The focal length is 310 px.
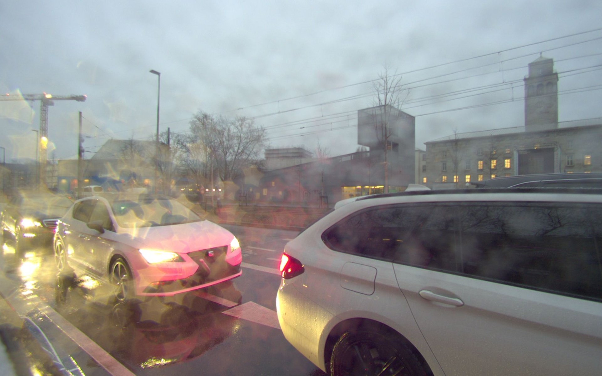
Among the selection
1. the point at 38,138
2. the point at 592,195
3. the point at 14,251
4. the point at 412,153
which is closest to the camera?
the point at 592,195

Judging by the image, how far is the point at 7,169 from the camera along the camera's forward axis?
4871cm

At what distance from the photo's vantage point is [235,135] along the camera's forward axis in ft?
239

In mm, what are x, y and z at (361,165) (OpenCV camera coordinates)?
(9405, -2997, 44837)

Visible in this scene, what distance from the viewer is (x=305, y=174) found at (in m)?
52.1

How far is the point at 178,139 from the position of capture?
2921 inches

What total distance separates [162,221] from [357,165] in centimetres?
4093

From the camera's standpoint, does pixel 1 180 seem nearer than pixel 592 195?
No

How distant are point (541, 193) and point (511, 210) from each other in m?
0.17

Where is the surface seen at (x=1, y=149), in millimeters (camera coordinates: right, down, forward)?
(-48128, -5928, 51043)

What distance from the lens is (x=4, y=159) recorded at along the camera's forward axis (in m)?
51.4

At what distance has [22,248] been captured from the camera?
8.66 m

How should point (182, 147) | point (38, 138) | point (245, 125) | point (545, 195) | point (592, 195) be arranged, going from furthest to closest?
point (245, 125) > point (182, 147) > point (38, 138) > point (545, 195) > point (592, 195)

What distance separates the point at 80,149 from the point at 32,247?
29.9m

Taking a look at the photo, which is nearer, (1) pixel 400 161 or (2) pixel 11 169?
(1) pixel 400 161

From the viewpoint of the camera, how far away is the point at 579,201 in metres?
1.55

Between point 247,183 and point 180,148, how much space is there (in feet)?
77.3

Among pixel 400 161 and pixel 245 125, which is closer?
pixel 400 161

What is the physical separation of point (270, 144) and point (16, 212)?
71.4 metres

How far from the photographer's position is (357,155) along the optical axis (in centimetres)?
4518

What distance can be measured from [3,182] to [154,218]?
64.1 meters

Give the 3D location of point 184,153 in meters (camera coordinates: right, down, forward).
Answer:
(-23.90, -6.98, 66.93)

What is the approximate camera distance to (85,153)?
30.1m
